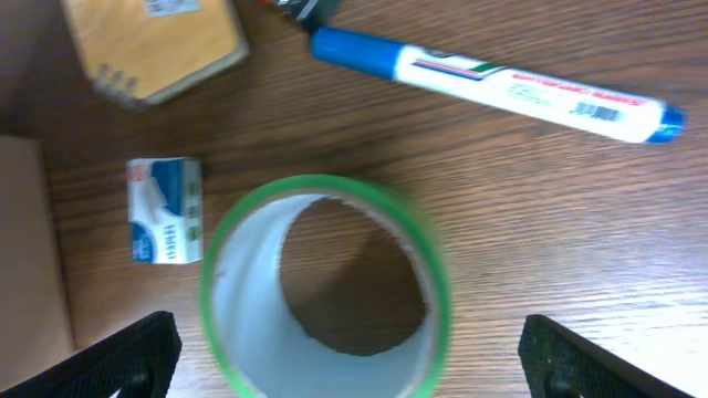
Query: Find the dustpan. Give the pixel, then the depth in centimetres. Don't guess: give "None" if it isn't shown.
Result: None
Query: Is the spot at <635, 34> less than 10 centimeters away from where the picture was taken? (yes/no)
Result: No
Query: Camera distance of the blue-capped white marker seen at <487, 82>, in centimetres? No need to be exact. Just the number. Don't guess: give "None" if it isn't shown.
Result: 13
